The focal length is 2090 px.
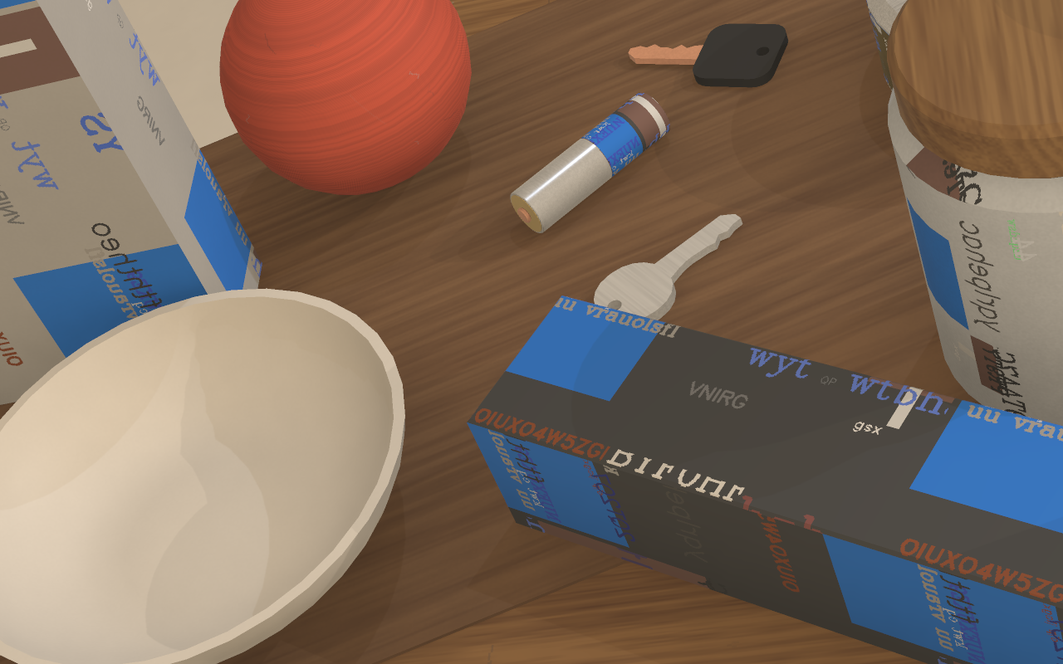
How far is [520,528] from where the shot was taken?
1.716ft

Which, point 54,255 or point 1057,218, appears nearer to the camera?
point 1057,218

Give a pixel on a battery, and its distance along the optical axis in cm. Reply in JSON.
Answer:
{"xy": [590, 162], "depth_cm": 59.3}

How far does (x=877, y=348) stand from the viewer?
52.8 cm

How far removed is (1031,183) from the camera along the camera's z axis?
435mm

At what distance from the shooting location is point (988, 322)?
0.47 m

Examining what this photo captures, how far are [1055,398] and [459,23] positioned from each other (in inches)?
8.64

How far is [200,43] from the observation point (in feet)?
7.96

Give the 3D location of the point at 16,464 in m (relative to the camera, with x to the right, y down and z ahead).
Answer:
(-0.138, 0.036, 0.562)

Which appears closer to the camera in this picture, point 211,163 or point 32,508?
point 32,508

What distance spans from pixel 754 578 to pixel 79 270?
0.21m

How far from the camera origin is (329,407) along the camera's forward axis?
55.9cm

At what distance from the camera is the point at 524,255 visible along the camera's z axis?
0.59 metres

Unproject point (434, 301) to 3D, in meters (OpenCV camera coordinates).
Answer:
(-0.027, -0.009, 0.591)

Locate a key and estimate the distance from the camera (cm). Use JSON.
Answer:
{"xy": [658, 278], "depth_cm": 56.5}

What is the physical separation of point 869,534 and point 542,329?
0.354ft

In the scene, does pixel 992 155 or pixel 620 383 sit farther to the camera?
pixel 620 383

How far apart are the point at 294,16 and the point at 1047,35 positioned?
0.744 feet

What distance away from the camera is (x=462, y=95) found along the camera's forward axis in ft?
1.99
